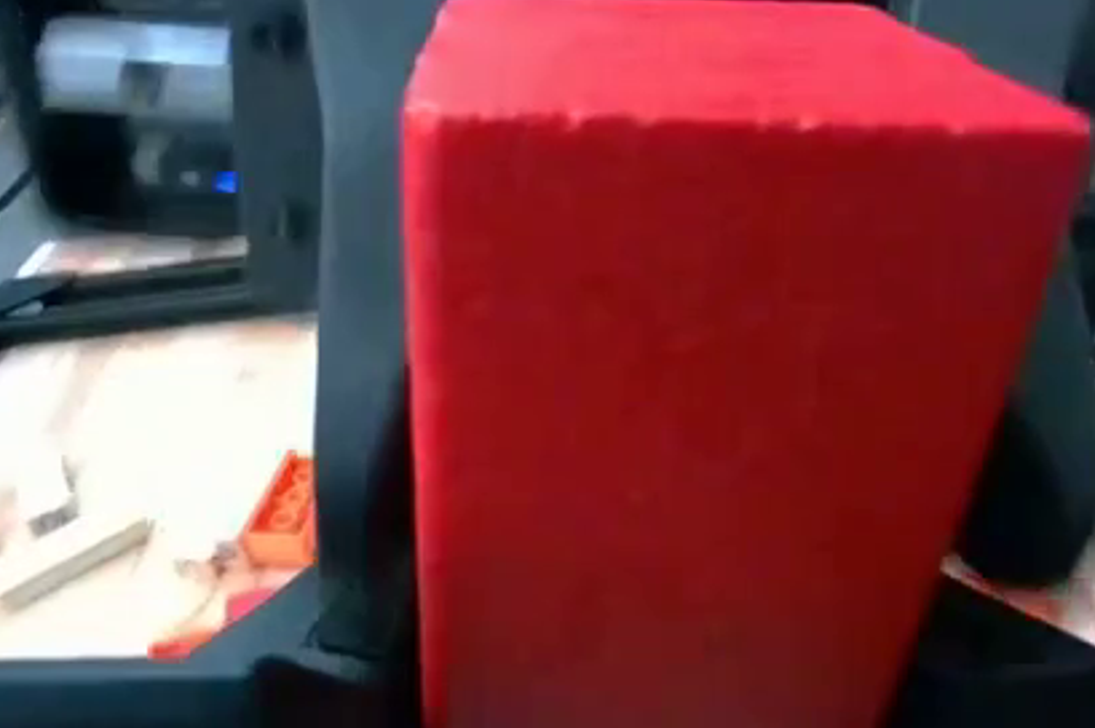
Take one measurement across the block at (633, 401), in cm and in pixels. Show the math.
Actual span ~ 3.3 cm
Edge pixels: (410, 401), (1002, 401)
Apparent span = 1002 - 410 = 592 px
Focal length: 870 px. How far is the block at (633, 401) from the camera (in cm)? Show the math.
Depth = focal length * actual span / apparent span = 870 * 3.3 / 592 = 4.8 cm
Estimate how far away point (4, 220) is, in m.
3.183
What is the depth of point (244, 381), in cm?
58.8
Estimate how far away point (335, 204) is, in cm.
7.4
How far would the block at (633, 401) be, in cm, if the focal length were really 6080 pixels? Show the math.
Depth = focal length * actual span / apparent span = 6080 * 3.3 / 592 = 33.9 cm
